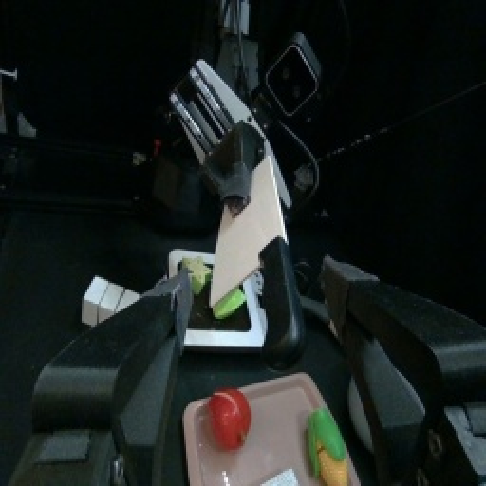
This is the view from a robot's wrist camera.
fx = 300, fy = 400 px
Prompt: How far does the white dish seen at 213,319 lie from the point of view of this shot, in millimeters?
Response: 423 mm

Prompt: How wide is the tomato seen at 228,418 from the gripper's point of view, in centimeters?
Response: 4.7 cm

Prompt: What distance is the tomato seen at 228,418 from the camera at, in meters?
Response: 0.337 m

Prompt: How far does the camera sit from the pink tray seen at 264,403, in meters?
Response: 0.413 m

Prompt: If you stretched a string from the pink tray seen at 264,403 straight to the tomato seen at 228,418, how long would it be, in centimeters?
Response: 9.0 cm

